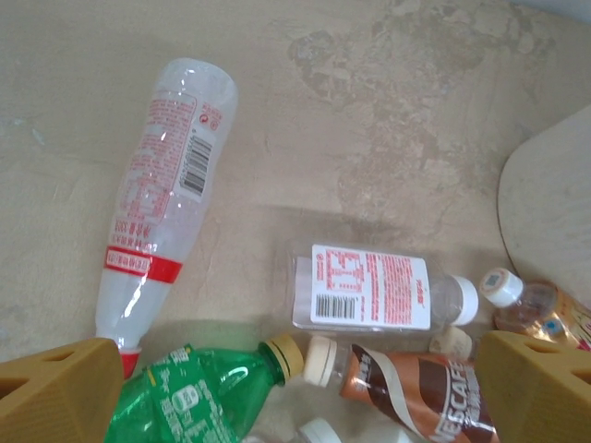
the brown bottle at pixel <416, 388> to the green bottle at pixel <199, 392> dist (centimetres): 13.6
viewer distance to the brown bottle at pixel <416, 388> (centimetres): 22.9
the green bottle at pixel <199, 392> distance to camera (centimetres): 20.8
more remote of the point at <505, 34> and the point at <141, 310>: point at <505, 34>
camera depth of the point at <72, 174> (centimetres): 25.0
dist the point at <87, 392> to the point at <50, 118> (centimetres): 24.1
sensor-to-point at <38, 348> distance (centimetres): 21.9
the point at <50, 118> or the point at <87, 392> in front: point at <87, 392>
